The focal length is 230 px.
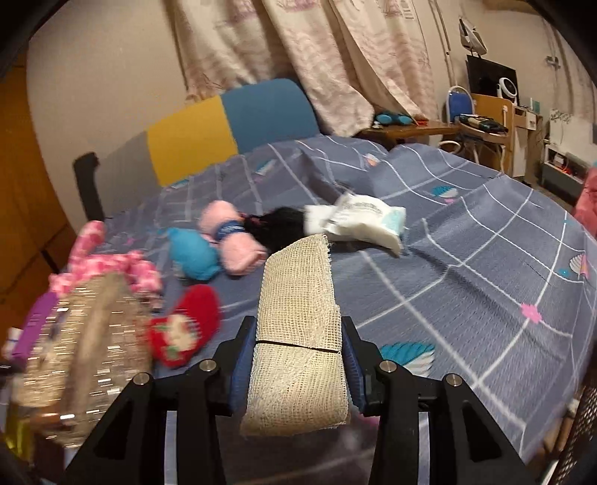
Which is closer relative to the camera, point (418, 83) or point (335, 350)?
point (335, 350)

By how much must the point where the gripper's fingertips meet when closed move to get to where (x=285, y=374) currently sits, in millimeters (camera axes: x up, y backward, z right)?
(-10, 42, -6)

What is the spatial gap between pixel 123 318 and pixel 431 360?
0.871ft

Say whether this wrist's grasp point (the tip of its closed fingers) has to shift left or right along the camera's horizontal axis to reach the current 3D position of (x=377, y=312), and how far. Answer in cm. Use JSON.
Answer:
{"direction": "right", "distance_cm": 7.3}

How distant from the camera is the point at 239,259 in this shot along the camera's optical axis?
0.921 feet

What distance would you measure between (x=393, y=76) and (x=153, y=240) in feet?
4.464

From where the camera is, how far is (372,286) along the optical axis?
222 millimetres

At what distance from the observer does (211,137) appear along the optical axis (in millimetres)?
823

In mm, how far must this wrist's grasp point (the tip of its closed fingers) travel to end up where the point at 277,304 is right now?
23

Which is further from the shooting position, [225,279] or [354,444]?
[225,279]

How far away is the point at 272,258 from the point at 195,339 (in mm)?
121

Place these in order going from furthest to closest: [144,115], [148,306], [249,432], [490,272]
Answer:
[144,115] → [148,306] → [490,272] → [249,432]

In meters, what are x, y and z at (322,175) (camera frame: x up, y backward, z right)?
(0.165, -0.422, 0.051)

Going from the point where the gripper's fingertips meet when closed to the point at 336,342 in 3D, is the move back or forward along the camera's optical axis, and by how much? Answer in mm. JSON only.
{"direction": "back", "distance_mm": 31}

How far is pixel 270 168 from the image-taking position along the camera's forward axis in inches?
22.78

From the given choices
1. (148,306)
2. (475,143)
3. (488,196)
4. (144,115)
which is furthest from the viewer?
(475,143)

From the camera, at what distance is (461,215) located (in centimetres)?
26.7

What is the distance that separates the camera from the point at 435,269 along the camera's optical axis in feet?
0.707

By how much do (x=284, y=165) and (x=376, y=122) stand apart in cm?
65.5

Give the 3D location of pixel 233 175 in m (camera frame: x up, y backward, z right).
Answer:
(0.277, -0.684, -0.203)

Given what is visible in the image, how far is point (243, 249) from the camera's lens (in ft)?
0.930

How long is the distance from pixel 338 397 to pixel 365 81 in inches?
48.54

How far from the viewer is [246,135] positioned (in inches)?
33.52

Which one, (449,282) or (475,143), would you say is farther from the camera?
(475,143)

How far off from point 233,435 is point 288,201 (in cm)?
40.3

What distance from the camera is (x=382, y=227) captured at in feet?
0.801

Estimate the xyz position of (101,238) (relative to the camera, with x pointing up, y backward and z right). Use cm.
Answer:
(3.6, -26.5, -31.0)
